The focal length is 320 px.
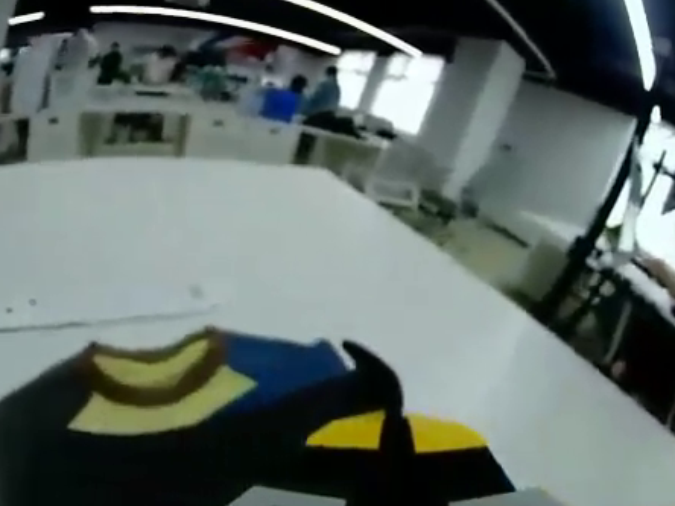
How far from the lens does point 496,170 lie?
4.226 meters

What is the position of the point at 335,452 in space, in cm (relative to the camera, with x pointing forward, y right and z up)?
(8.3, -0.3, -5.8)

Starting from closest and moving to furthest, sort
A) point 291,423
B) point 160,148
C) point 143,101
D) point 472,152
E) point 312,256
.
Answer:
point 291,423
point 312,256
point 143,101
point 160,148
point 472,152

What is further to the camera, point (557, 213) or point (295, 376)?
point (557, 213)

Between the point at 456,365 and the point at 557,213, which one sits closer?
the point at 456,365

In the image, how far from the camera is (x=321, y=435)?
93 mm

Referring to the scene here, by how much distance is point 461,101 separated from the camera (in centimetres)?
372.0

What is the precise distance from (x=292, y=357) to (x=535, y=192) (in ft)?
14.878

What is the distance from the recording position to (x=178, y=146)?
6.873 feet

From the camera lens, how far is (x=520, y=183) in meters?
3.946

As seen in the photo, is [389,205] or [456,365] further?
[389,205]

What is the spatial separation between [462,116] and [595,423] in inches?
165.06

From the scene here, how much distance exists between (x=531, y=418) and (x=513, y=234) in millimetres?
4361

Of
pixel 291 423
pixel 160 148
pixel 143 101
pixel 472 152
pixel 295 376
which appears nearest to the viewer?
pixel 291 423

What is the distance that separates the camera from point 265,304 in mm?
334

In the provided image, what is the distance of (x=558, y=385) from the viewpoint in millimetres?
312

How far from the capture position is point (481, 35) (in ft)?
11.031

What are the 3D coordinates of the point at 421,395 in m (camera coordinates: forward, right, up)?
(0.267, 0.074, -0.130)

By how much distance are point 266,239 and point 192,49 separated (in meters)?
5.903

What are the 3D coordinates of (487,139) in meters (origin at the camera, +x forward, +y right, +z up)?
(3.841, 1.951, 1.587)

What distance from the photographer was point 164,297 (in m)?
0.297

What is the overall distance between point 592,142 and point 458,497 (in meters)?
4.699

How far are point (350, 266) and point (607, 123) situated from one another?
4.533 m
